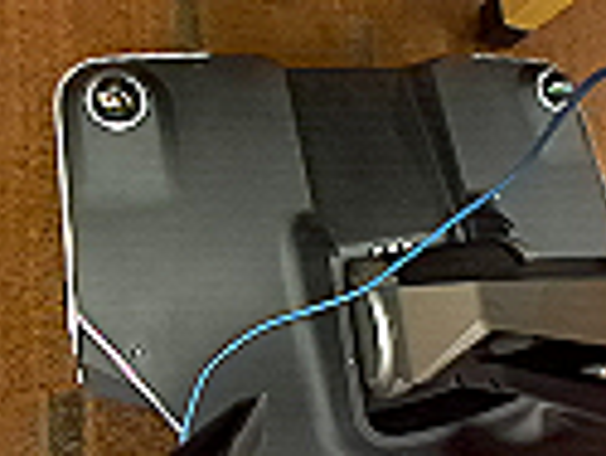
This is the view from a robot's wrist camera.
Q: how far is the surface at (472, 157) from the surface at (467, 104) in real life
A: 72 mm
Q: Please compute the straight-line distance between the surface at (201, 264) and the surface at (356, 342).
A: 156 mm
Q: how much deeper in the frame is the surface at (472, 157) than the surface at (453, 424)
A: 132 mm
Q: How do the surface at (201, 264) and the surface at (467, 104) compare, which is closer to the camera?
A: the surface at (201, 264)
